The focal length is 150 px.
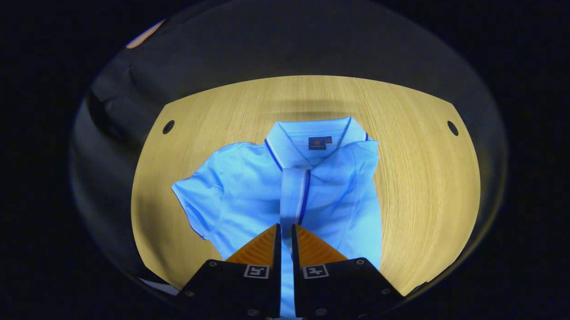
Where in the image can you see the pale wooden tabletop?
(425, 178)

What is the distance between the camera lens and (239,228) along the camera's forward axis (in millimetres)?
197

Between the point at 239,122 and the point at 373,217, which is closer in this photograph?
the point at 373,217

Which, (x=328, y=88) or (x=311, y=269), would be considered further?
(x=328, y=88)

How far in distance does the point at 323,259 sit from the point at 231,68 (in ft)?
1.450

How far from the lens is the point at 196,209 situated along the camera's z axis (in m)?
0.215

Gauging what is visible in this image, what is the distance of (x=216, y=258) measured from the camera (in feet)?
0.592

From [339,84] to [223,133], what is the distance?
301mm

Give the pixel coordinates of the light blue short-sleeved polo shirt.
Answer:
(283, 191)

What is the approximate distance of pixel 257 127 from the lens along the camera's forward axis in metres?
0.273

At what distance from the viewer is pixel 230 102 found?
315 mm

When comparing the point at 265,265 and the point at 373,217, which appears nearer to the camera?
the point at 265,265

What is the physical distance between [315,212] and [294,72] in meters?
0.368

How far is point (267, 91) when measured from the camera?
0.313m

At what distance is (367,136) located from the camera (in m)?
0.221

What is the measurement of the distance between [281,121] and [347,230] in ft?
0.763

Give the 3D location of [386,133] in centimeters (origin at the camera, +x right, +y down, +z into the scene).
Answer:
(19.9, -6.0, 23.4)

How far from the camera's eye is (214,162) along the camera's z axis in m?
0.242

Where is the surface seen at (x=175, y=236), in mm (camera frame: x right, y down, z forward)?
(-235, 183, 203)
